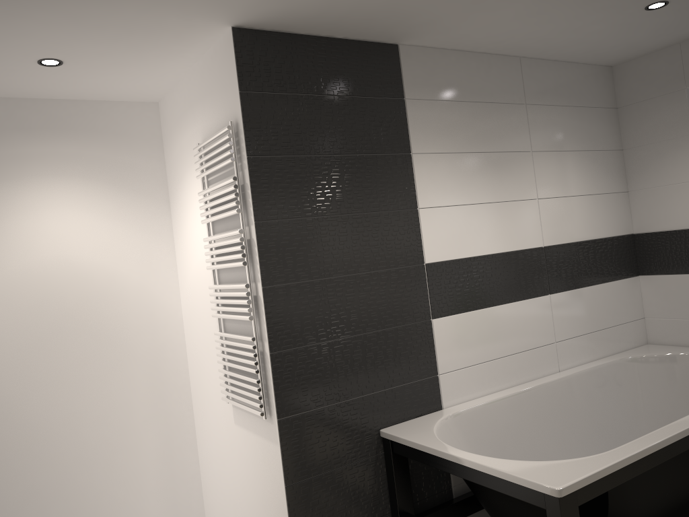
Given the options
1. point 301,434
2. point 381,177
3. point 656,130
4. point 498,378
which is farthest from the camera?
point 656,130

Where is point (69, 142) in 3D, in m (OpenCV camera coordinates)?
(-1.51, -0.53, 3.28)

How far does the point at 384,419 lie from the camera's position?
2793mm

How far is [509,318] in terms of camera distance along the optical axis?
10.8 feet

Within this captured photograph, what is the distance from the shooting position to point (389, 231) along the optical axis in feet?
9.50

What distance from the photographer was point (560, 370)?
346 centimetres

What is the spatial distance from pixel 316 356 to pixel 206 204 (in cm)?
90

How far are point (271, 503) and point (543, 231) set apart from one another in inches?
82.3

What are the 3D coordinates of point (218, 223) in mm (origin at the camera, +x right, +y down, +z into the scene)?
(-611, -73, 2890)

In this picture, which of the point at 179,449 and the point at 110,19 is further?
the point at 179,449

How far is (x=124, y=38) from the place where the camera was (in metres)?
2.55

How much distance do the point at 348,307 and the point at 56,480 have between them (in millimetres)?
1826

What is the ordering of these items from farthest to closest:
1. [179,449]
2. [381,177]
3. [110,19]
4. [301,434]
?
[179,449] > [381,177] > [301,434] > [110,19]

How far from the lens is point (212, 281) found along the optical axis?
3.04m

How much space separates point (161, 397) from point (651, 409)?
290 cm

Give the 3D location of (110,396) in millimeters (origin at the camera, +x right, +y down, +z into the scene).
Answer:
(-1287, 869, 3282)

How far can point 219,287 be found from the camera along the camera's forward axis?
2803 mm

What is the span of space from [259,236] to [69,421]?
160 centimetres

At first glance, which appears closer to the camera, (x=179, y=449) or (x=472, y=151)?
(x=472, y=151)

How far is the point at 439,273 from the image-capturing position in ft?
9.98

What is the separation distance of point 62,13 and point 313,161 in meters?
1.14

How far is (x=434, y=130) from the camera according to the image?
3.10 metres
